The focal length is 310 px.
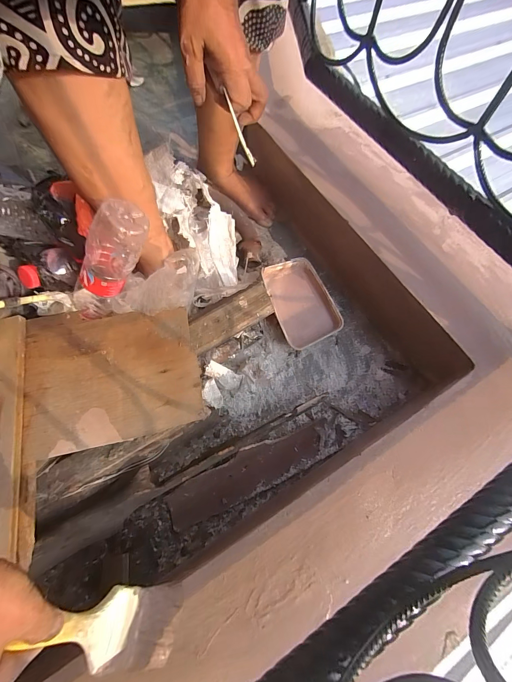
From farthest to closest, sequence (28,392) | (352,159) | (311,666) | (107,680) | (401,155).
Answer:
(352,159) > (401,155) > (28,392) > (107,680) > (311,666)

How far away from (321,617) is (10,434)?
42.8 cm

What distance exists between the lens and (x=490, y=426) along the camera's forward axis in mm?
411

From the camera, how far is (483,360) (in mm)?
455

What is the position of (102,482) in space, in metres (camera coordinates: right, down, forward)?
(-0.215, 0.199, 0.431)

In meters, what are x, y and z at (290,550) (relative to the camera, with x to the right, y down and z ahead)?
(0.039, 0.241, 0.352)

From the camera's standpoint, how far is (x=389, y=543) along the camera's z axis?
0.359 meters

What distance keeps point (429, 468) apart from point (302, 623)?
0.751ft

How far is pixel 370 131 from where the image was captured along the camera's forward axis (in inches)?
20.70

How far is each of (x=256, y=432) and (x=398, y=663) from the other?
0.929 feet

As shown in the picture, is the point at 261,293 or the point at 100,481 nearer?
the point at 100,481

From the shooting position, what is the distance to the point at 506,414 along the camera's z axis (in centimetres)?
41.8

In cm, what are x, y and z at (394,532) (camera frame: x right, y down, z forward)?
(16.5, 22.7, 36.4)

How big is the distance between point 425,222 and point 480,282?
138 millimetres

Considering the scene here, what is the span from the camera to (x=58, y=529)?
0.380m

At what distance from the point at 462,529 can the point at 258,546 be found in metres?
0.213

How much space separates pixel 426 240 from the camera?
1.748 ft

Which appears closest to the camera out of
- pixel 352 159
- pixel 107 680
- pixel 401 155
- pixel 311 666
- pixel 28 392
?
pixel 311 666

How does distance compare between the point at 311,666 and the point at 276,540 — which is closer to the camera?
the point at 311,666

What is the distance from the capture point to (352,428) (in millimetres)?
532

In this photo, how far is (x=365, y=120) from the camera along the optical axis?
52.9 cm

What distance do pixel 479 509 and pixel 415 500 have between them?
0.084 m

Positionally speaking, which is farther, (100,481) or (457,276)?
(457,276)
